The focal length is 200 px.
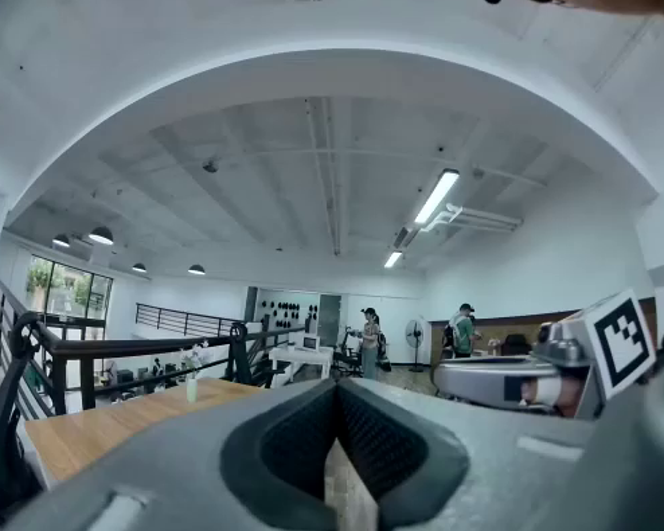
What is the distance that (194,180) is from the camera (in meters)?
3.50

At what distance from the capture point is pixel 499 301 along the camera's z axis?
294.3 centimetres

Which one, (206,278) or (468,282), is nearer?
(468,282)

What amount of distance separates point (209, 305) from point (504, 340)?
7.81 meters

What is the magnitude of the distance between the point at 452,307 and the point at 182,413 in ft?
17.39

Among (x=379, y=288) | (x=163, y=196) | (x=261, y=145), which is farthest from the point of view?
(x=379, y=288)

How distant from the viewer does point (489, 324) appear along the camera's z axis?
3.13m

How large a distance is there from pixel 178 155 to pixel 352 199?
3267mm

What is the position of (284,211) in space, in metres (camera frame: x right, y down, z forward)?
(-1.088, -1.238, 4.543)

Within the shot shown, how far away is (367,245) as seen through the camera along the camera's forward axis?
566.1 centimetres

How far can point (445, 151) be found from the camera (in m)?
2.31

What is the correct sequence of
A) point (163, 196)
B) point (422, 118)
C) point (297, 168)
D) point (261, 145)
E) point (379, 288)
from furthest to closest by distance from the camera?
point (379, 288) > point (163, 196) > point (297, 168) > point (261, 145) > point (422, 118)

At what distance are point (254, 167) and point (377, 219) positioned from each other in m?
2.68

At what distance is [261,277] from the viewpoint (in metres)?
6.34

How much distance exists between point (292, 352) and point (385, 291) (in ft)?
13.28

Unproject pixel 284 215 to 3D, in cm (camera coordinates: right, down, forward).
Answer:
(-111.2, -117.1, 465.5)

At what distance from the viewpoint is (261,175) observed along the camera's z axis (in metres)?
3.32

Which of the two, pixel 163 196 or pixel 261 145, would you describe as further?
pixel 163 196

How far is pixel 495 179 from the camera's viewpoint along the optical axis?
7.723 ft

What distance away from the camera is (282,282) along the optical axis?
6322mm

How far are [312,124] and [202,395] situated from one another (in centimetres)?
270.4

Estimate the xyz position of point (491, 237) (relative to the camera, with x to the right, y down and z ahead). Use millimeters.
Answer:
(3037, -585, 3295)

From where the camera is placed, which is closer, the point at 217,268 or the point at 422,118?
the point at 422,118
